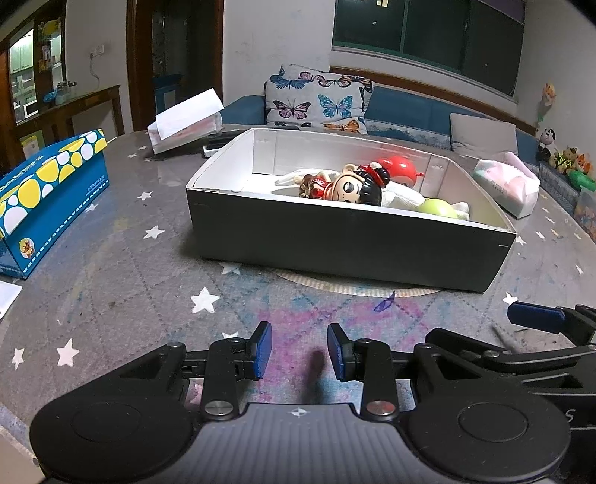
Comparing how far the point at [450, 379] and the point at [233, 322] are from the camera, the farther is the point at [233, 322].
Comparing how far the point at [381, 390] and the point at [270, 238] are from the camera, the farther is the point at [270, 238].
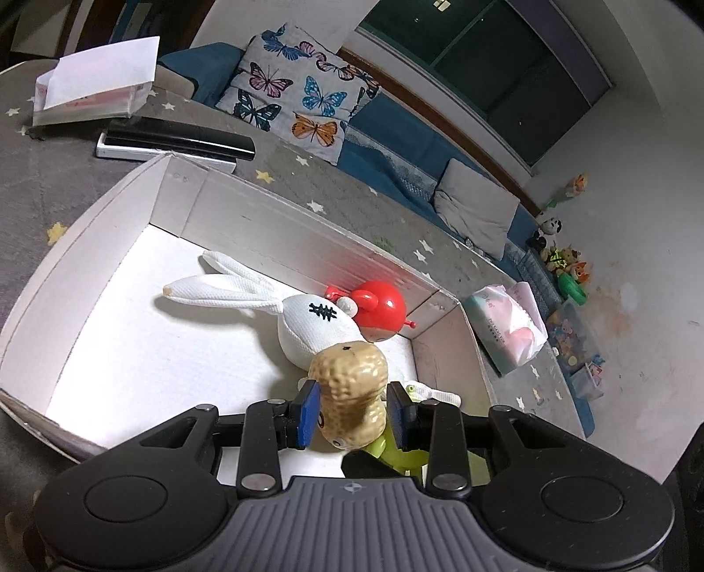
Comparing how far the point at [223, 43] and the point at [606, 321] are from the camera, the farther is the point at [606, 321].
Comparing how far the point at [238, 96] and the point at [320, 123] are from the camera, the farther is the point at [320, 123].
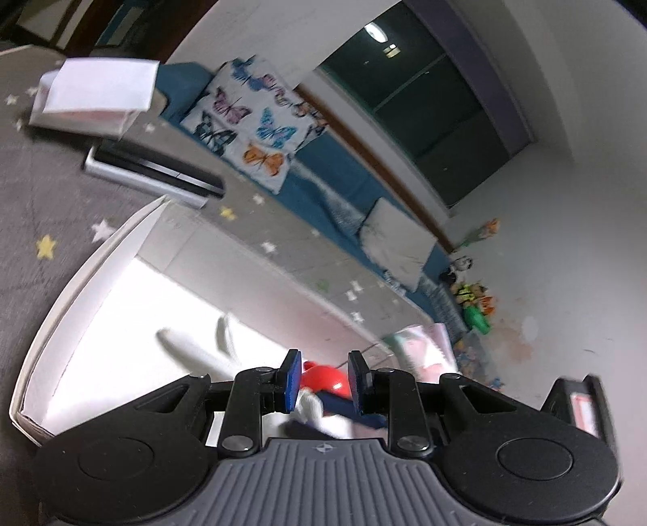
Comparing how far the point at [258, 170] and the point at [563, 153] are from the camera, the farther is the point at [563, 153].
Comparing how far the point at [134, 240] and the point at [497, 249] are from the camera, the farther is the point at [497, 249].
